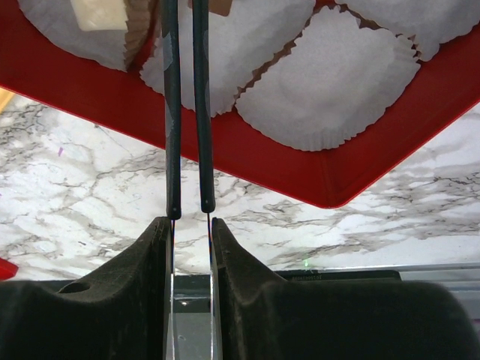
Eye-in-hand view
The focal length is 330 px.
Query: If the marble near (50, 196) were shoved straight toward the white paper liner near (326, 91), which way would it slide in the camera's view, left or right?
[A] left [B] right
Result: [B]
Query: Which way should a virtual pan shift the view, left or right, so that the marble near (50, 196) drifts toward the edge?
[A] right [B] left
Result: [A]
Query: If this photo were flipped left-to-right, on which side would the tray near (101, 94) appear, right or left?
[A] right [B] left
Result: [A]
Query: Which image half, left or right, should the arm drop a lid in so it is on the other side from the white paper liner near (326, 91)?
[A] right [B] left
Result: [B]
